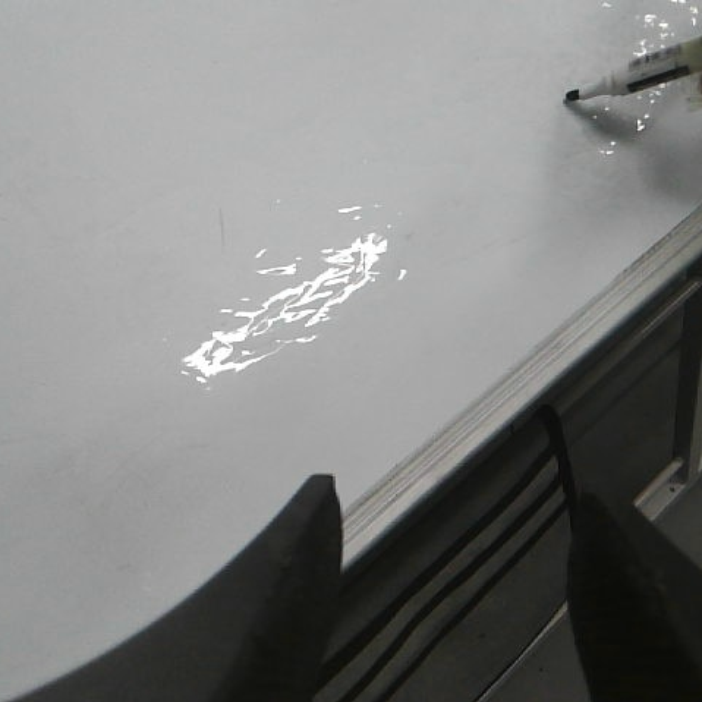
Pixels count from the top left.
The arm's lateral step to align the jaws with the marker at pixel column 698, row 54 is 4.2 inches right.
On the wrist cam picture, the marker at pixel column 698, row 54 is away from where the fingers aim, vertically, by 2.7 inches up.
From the viewpoint of this photo, the marker at pixel column 698, row 54 is 12.1 inches away.
